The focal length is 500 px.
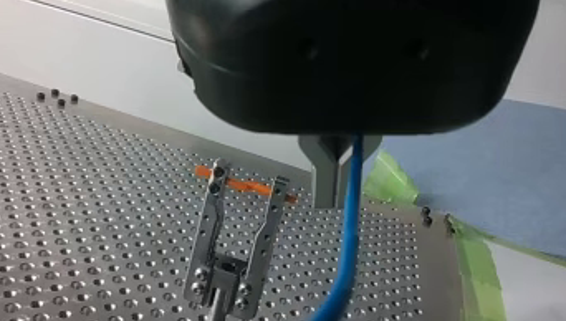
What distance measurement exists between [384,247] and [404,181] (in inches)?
7.56

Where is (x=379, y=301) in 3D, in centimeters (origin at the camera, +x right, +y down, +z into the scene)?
(8.3, 12.2, 42.8)

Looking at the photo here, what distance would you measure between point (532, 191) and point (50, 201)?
2.193 ft

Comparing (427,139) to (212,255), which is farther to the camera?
(427,139)

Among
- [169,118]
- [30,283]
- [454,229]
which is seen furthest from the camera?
[169,118]

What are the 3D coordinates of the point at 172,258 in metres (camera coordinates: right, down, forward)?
(-0.090, 0.081, 0.414)

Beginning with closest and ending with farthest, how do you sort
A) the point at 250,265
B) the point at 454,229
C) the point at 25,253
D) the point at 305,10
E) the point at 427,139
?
1. the point at 305,10
2. the point at 250,265
3. the point at 25,253
4. the point at 454,229
5. the point at 427,139

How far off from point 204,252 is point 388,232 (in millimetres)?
391

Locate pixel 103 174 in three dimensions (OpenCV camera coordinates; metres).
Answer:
(-0.184, 0.015, 0.524)

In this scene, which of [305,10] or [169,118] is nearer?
[305,10]

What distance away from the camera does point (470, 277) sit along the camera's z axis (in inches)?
20.14

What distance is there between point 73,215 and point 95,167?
10.4 centimetres

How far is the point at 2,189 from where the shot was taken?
0.45m

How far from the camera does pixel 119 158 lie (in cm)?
57.0

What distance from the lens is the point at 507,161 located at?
2.748 ft

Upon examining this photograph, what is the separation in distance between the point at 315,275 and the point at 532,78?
0.97 m

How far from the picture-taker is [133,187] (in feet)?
1.69

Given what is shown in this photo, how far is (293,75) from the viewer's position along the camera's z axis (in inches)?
3.20

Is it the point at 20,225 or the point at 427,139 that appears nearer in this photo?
the point at 20,225

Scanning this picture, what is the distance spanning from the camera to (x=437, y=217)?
64.0cm

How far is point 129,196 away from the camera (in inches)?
19.53

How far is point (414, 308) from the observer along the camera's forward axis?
43.1 centimetres

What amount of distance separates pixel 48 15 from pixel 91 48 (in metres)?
0.12
